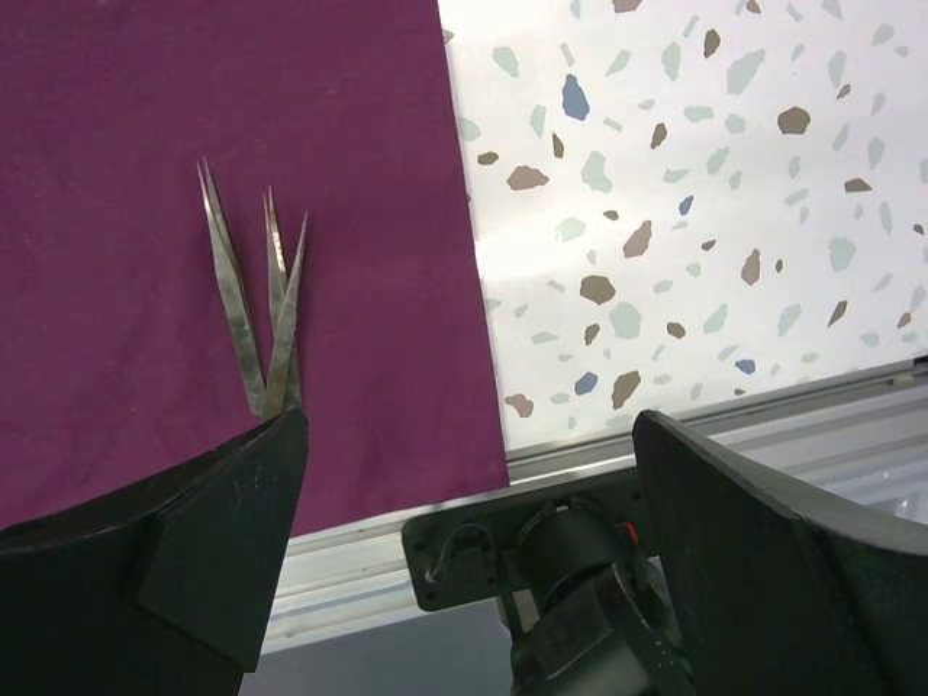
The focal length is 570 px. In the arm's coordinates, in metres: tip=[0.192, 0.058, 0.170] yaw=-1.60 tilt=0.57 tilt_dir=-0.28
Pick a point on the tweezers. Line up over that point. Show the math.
Tweezers: at (276, 398)
Going straight down, the gripper lands at: (426, 294)
Error right in the image ≈ -0.082 m
Error up in the image ≈ -0.051 m
Image right, in the arm's axes = (cos(yaw), sin(yaw)) = (cos(-1.60), sin(-1.60)) = (-0.029, -1.000)
Image up, in the arm's axes = (-sin(yaw), cos(yaw)) = (1.000, -0.029)
Move = error right · image right + error up · image up = -0.082 · (-0.029, -1.000) + (-0.051) · (1.000, -0.029) = (-0.049, 0.083) m
Goal = tip + move = (0.192, 0.058) + (-0.049, 0.083) = (0.143, 0.141) m
Distance to move = √((-0.049)² + 0.083²) = 0.096 m
Lined up before the move (within 0.02 m)? 0.096 ≥ 0.02, so no
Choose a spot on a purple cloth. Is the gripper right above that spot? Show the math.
Purple cloth: at (316, 100)
Going straight down, the gripper lands at: (426, 294)
Error right in the image ≈ -0.047 m
Error up in the image ≈ 0.093 m
Image right, in the arm's axes = (cos(yaw), sin(yaw)) = (cos(-1.60), sin(-1.60)) = (-0.029, -1.000)
Image up, in the arm's axes = (-sin(yaw), cos(yaw)) = (1.000, -0.029)
Move = error right · image right + error up · image up = -0.047 · (-0.029, -1.000) + 0.093 · (1.000, -0.029) = (0.094, 0.044) m
Goal = tip + move = (0.192, 0.058) + (0.094, 0.044) = (0.286, 0.102) m
Distance to move = √(0.094² + 0.044²) = 0.104 m
Lined up (within 0.02 m)? 0.104 ≥ 0.02, so no
